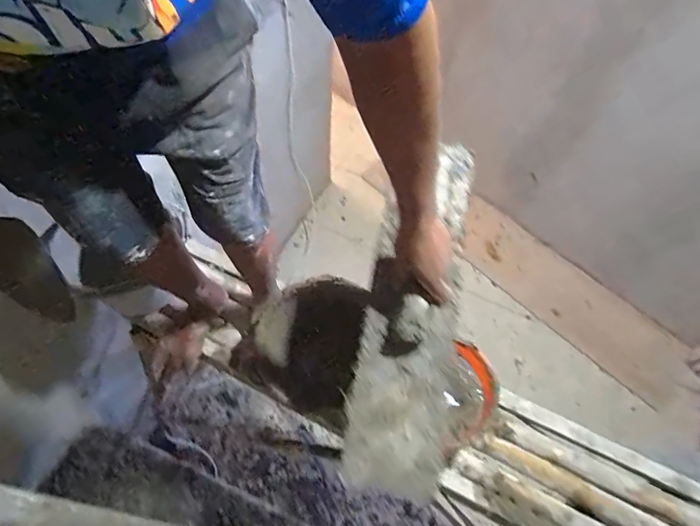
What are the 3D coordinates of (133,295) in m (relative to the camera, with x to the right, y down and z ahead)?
(-0.568, 0.086, 1.140)

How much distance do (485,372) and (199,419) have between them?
5.844 feet

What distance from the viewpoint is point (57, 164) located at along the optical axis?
0.568 meters

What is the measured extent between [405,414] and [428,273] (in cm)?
20.8

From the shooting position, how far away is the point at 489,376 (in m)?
0.944

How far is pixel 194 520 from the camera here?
149.1cm

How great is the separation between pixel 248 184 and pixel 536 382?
2321 mm

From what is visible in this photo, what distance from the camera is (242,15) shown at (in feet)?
1.742

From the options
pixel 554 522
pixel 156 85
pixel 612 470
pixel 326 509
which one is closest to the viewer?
pixel 156 85

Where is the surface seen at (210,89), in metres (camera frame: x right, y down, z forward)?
(-0.177, -0.221, 0.553)

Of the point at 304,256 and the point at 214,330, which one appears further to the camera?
the point at 304,256

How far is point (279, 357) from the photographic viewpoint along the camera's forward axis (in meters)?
1.007

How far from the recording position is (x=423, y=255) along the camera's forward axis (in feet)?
1.938

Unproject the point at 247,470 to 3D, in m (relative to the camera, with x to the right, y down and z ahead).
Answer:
(-0.505, 1.027, 2.147)

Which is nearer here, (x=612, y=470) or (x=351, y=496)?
(x=612, y=470)

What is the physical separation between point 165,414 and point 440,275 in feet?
5.107

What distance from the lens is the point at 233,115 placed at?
23.37 inches

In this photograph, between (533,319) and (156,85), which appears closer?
(156,85)

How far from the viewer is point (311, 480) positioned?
217.0 cm

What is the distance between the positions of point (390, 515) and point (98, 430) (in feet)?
4.525

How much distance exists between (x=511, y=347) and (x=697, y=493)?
162.1cm

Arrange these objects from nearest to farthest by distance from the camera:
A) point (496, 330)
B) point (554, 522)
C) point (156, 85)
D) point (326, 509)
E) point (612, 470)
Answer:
point (156, 85)
point (554, 522)
point (612, 470)
point (326, 509)
point (496, 330)

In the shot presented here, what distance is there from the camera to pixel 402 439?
2.030 feet
